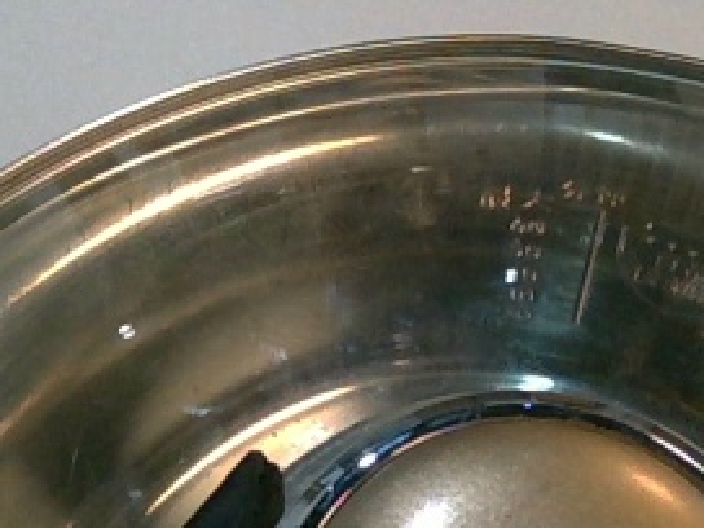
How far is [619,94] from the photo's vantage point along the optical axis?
0.582ft

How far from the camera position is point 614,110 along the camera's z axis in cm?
17.6

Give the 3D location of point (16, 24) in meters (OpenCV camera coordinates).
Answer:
(-0.128, -0.092, 0.405)

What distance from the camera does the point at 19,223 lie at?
6.61 inches

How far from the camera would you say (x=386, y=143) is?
0.583ft

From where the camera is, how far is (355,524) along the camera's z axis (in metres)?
0.083

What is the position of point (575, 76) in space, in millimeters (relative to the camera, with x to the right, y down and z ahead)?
(40, -33, 180)

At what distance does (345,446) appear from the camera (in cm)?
8.9

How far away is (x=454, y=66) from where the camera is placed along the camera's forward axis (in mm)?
183

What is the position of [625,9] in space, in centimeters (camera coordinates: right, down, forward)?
(10.5, -9.8, 39.2)

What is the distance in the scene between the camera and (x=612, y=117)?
0.577ft

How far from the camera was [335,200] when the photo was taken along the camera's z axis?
178mm
